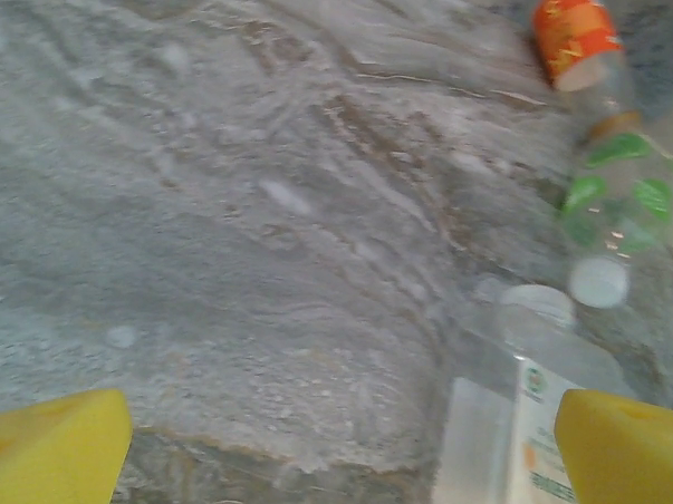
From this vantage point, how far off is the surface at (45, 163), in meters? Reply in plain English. The distance between the lens and the surface at (45, 163) is 0.210 meters.
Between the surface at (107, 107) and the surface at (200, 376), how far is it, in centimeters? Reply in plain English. A straight line from the surface at (200, 376) to the surface at (107, 107) would be 15.2 centimeters long.
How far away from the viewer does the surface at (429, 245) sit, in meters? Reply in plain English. The surface at (429, 245) is at a depth of 0.283 meters.
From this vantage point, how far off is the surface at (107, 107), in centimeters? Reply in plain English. The camera sees the surface at (107, 107) at a depth of 23.4 centimeters.
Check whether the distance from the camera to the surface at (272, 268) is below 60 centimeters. yes
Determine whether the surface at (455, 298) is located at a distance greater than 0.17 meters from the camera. yes
